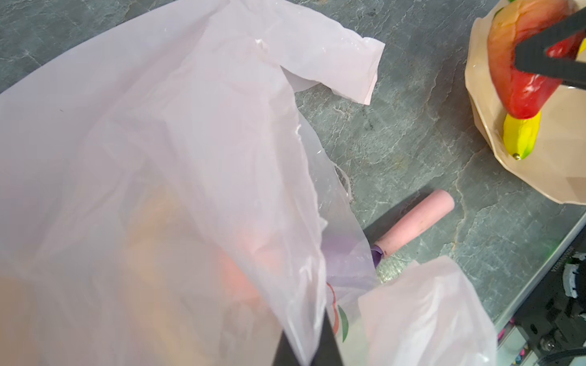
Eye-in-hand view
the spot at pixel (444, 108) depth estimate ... 33 centimeters
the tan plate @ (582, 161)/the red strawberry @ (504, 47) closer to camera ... the red strawberry
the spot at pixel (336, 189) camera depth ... 29 centimeters
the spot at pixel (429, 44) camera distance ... 34 centimeters
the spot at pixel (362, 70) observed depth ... 32 centimeters
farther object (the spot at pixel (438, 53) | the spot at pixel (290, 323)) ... the spot at pixel (438, 53)
